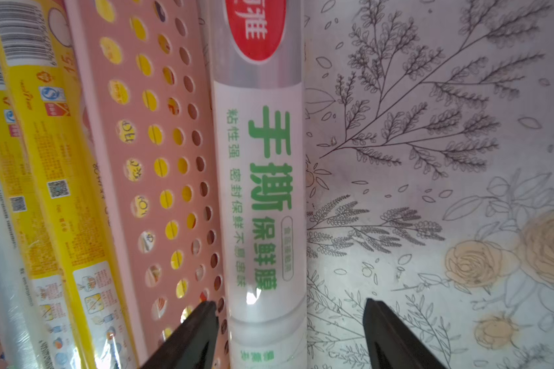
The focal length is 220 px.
**In the frame, is the pink basket located at (119, 188) right or left of the jaws?**
left

**Can you tell me whether the white plastic wrap roll located at (261, 188) is within 2cm of the gripper's fingertips in a straight line? Write 1 for yes and 0 for no.**
0

